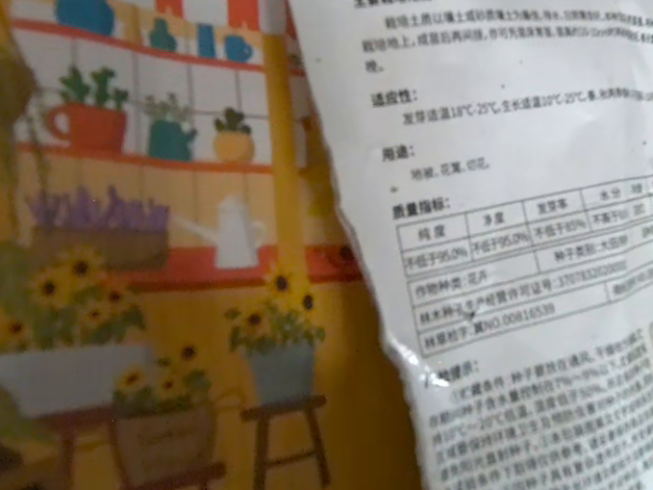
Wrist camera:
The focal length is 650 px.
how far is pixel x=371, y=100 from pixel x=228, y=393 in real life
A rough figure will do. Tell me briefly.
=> Roughly 2 inches.
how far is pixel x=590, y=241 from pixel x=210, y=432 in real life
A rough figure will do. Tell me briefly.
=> Roughly 3 inches.
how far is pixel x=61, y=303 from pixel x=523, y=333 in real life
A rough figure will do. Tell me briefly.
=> Roughly 3 inches.
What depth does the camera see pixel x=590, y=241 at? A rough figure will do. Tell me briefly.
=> About 5 inches from the camera.
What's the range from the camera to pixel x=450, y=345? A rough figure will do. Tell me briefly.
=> Roughly 4 inches from the viewpoint.
